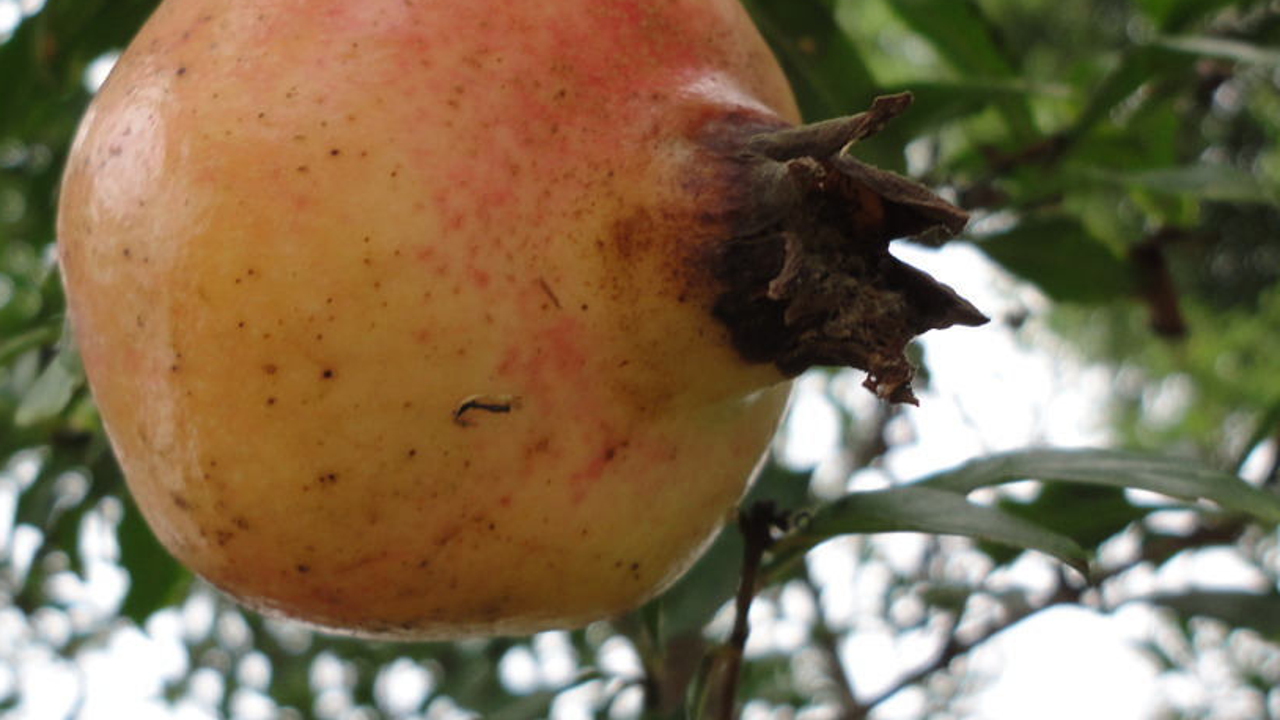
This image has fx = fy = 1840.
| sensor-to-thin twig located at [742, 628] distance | 229 mm. |
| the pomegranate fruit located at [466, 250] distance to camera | 181 mm. |
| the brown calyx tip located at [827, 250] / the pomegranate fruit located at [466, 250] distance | 37 mm. |
